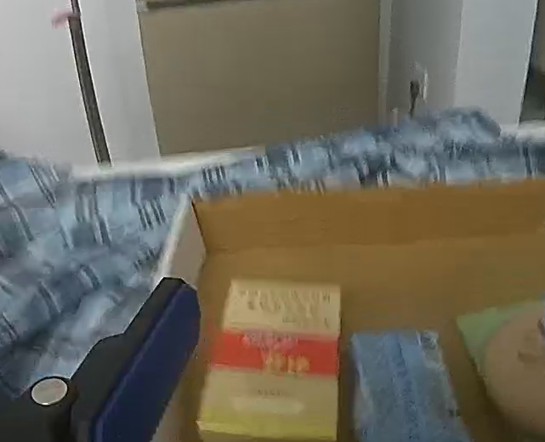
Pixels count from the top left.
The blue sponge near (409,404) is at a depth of 19.3 cm.
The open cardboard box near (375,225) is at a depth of 30.8 cm.
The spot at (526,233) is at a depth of 31.1 cm.
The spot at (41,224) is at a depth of 35.1 cm.
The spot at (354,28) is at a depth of 105.9 cm.
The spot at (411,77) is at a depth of 154.2 cm.
